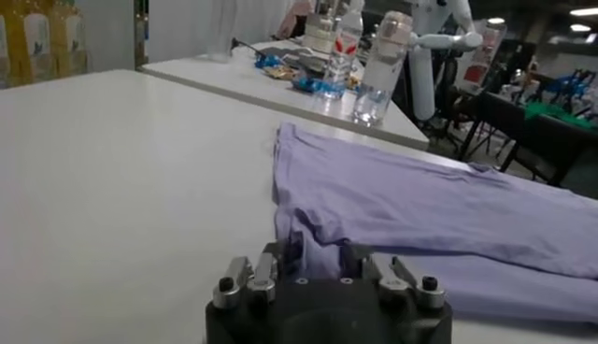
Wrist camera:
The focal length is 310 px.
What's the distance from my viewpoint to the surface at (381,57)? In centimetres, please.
58.2 centimetres
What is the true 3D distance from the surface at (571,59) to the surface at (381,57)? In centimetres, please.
741.0 centimetres
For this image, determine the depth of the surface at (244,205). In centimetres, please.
26.8 centimetres
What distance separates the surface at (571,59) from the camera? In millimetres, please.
5734 millimetres
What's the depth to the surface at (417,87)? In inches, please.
80.9 inches
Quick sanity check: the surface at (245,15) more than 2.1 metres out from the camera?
yes
